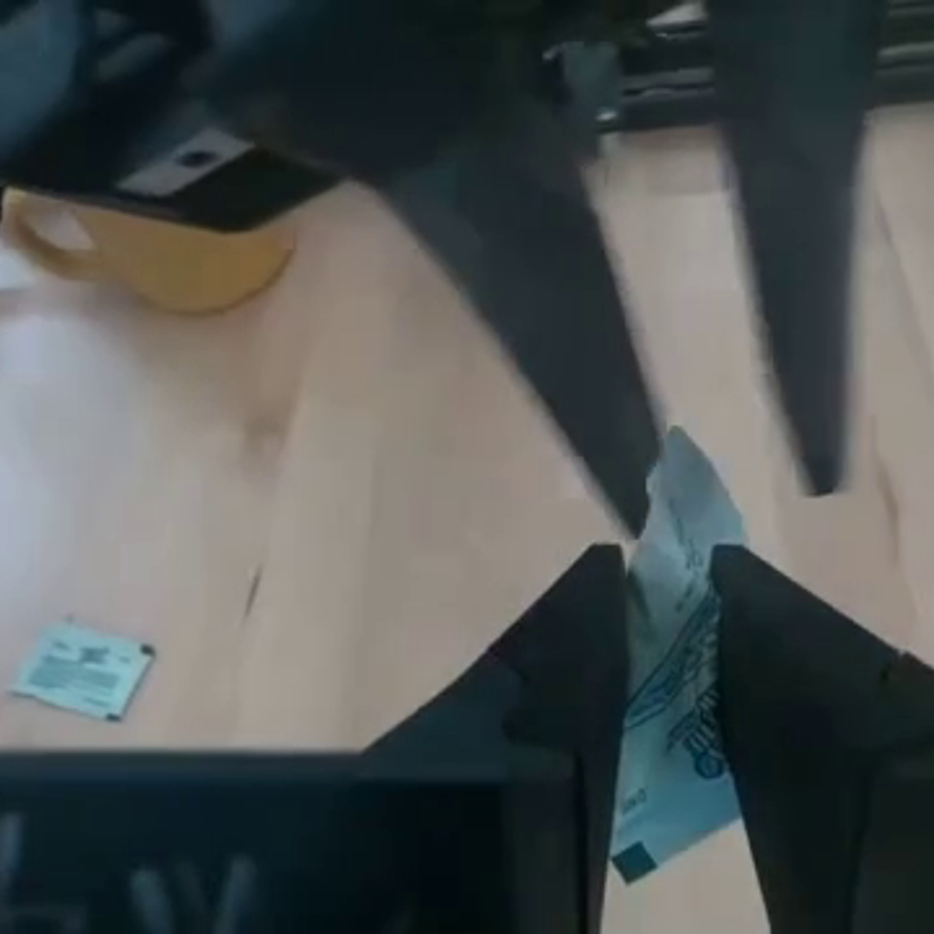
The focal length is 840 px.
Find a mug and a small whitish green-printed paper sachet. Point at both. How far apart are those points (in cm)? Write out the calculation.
Mug: at (195, 271), depth ≈ 44.7 cm
Small whitish green-printed paper sachet: at (84, 665), depth ≈ 37.1 cm
Gap in the image plane ≈ 19.5 cm
Depth gap = 44.7 - 37.1 = 7.6 cm
Distance = √(gap in the image plane² + depth gap²) = √(19.5² + 7.6²) = 20.9 cm
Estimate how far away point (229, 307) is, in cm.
47.4
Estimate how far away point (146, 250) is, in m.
0.429
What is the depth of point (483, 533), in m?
0.382
